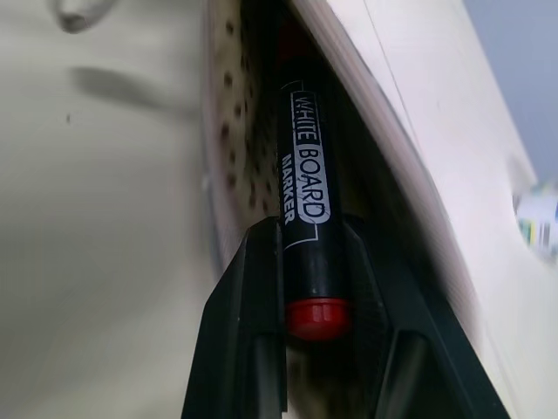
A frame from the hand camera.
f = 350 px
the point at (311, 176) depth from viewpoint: 96 millimeters
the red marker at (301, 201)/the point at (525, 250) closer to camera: The red marker at (301, 201)
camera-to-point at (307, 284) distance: 79 millimeters
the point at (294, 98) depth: 114 millimeters
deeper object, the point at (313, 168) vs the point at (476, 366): The point at (313, 168)
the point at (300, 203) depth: 92 millimeters
